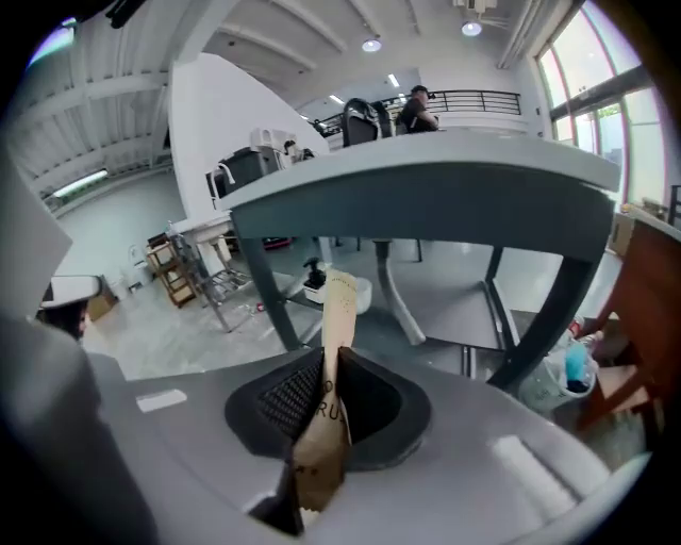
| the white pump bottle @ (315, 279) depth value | 47.9 cm |
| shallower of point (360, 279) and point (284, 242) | Point (360, 279) |
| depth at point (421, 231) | 16.3 cm |
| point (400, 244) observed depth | 114.5 cm |
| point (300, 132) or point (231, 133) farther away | Point (300, 132) |
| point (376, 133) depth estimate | 115.1 cm |
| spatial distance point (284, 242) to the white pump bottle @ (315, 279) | 120.3 cm |
